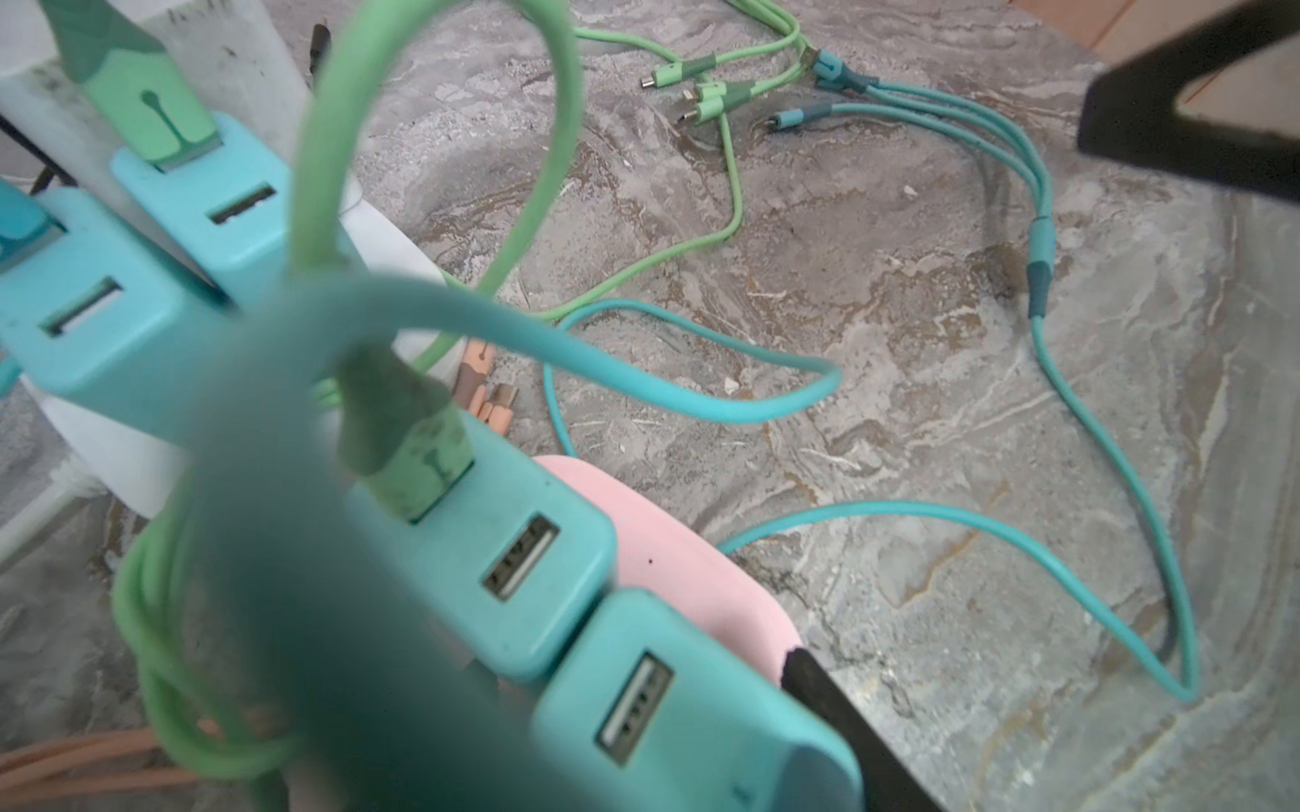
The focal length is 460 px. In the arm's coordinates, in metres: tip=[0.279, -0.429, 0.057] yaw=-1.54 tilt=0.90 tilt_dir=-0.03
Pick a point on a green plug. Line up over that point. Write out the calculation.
Green plug: pixel (119, 65)
Spot straight below the gripper: (634, 678)
Gap right in the image: about -0.095 m
Gap up in the image: about 0.094 m
Image right, in the arm's axes = (cos(yaw), sin(yaw)) = (cos(-1.54), sin(-1.54)) = (0.031, -1.000)
Image up, in the arm's axes = (-sin(yaw), cos(yaw)) = (1.000, 0.031)
Move = gap right * image right + gap up * image up = -0.095 * (0.031, -1.000) + 0.094 * (1.000, 0.031) = (0.091, 0.098) m
New position = tip + move = (0.279, -0.429) + (0.091, 0.098) = (0.370, -0.331) m
Distance to move = sqrt(0.091^2 + 0.098^2) = 0.134 m
Lined up to begin with (within 0.02 m)? 0.134 >= 0.02, so no
